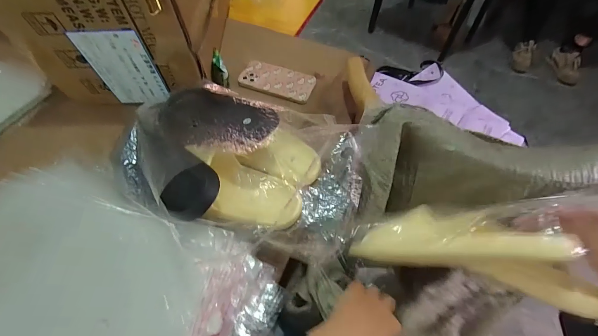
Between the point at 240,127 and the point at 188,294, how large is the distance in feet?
0.84

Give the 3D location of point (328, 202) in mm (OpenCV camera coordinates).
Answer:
(49, 58, 477)

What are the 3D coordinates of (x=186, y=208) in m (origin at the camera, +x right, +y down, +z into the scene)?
(-0.147, 0.052, 0.367)

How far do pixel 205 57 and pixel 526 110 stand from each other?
1.51 meters

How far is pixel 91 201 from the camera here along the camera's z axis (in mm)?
415

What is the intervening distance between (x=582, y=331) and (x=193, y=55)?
0.64m

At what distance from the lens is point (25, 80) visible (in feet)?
2.13

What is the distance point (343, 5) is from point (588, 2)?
1.18 m

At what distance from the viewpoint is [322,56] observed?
67.4 centimetres

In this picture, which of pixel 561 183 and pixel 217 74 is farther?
pixel 217 74

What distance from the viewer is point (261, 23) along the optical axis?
0.83 m

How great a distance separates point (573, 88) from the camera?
4.190 ft

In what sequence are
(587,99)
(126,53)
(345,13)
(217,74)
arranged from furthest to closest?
(345,13), (587,99), (217,74), (126,53)

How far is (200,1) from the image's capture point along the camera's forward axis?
0.50 metres

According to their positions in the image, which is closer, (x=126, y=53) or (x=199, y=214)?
(x=199, y=214)

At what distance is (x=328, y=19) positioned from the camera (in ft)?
5.57

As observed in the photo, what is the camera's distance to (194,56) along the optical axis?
0.49 m

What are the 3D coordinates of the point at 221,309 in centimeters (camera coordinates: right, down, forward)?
(-9.8, 18.0, 35.8)

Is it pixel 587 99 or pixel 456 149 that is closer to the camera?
pixel 456 149

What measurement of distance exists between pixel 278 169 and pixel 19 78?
636 mm

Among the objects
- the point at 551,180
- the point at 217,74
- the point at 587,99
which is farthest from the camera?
the point at 587,99

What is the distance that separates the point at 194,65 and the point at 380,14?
165.4 cm

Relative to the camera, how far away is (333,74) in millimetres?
627
